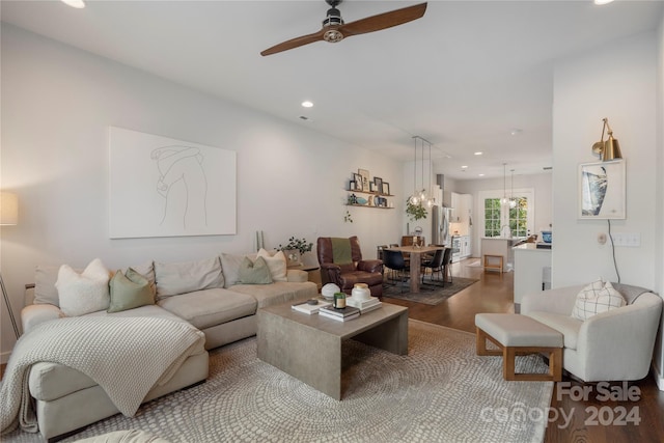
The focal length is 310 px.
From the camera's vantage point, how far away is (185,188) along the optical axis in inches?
146

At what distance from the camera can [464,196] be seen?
10.4 metres

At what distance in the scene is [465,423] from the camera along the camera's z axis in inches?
74.4

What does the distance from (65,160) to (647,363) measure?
16.8 feet

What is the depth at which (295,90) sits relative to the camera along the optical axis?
3.83 meters

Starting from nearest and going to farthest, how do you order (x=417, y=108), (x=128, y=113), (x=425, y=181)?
(x=128, y=113), (x=417, y=108), (x=425, y=181)

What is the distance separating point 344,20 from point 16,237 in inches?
132

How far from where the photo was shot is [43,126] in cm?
278

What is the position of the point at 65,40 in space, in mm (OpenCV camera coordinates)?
(-2446, -1659, 2828)

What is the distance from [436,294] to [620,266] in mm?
2772

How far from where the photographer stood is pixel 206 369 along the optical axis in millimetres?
2357

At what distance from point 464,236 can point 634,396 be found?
8.21 meters

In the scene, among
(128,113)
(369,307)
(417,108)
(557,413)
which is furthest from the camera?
(417,108)

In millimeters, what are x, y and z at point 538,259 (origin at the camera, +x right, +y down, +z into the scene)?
(2666, 494, 3963)

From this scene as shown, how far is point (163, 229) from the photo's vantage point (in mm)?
3523

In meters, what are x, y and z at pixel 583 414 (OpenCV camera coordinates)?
(1.65, 1.27, 2.02)

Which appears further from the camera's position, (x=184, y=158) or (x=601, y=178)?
(x=184, y=158)

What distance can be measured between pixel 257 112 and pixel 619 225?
14.4ft

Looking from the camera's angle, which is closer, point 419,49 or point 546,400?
point 546,400

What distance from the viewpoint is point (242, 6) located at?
7.61 ft

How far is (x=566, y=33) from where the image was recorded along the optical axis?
2602 mm

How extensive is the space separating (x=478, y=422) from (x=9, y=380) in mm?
2737

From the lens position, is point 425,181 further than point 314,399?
Yes
